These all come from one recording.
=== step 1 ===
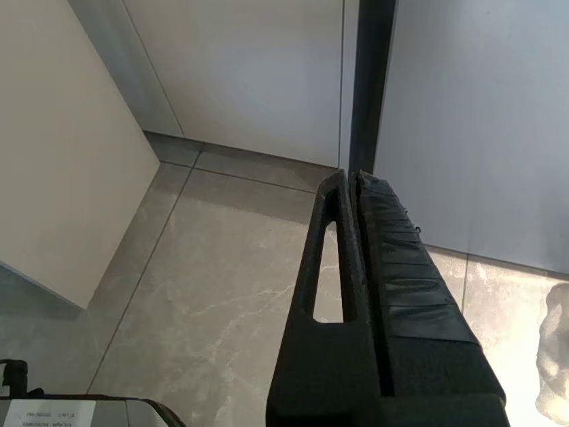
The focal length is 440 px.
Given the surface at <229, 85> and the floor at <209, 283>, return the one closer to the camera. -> The surface at <229, 85> is in front.
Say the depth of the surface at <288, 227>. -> 86.0 cm or so.
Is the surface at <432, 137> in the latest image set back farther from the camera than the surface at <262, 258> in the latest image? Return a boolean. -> False
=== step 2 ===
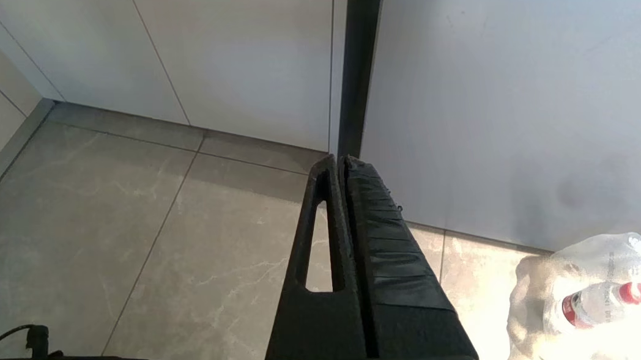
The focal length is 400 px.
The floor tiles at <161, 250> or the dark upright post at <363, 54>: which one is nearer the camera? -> I'd say the dark upright post.
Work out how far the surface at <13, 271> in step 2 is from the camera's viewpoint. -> Approximately 80.0 cm.
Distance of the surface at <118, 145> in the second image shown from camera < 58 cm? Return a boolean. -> False
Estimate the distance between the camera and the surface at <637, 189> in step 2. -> Estimated at 55.8 cm.
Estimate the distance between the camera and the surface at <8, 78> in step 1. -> It's roughly 53.7 cm from the lens.
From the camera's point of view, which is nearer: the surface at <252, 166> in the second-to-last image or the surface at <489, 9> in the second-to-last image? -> The surface at <489, 9> in the second-to-last image is closest.
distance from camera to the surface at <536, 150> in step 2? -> Close to 53.9 cm.
